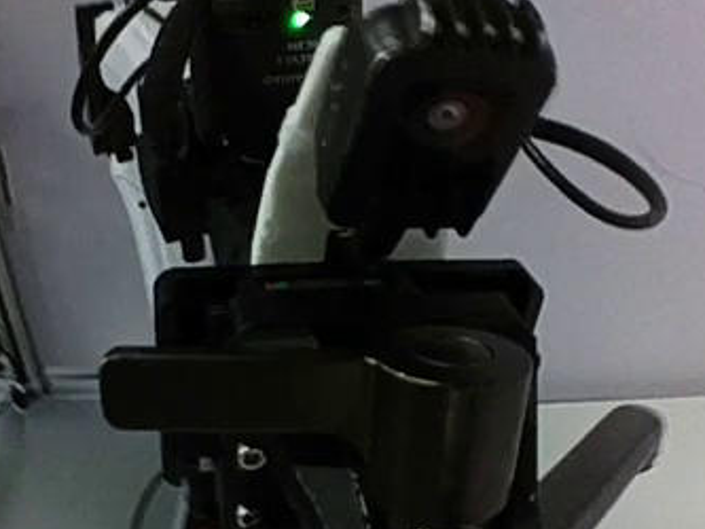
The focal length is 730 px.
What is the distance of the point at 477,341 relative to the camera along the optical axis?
0.431ft

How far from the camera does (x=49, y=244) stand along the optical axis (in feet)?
2.38

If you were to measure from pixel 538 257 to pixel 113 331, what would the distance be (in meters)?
0.47

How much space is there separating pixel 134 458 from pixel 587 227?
0.52 metres

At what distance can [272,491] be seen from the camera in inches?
6.29

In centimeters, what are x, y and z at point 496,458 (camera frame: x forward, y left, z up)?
(12.0, -2.5, -3.3)

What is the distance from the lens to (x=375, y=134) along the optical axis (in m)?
0.13

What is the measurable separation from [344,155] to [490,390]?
49 millimetres

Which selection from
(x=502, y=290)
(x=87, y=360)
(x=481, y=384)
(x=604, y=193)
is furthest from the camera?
(x=87, y=360)

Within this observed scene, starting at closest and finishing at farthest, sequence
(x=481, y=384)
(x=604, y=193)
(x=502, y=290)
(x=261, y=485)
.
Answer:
(x=481, y=384), (x=261, y=485), (x=502, y=290), (x=604, y=193)

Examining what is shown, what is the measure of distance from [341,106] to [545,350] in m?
0.71

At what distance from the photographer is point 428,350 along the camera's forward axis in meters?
0.13

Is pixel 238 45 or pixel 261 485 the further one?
pixel 238 45

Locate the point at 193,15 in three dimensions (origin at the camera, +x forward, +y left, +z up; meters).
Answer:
(0.212, 0.048, 0.077)

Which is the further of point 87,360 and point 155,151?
point 87,360

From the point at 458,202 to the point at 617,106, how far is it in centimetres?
58.6

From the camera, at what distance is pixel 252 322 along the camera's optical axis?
15.6 centimetres

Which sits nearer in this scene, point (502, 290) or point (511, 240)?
point (502, 290)

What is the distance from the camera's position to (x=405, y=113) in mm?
122

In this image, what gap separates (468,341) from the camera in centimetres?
13.1

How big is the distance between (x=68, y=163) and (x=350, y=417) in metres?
0.63

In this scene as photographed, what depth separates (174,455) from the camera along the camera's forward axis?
183mm

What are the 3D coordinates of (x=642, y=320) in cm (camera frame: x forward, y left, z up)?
(77.7, -32.7, -5.9)
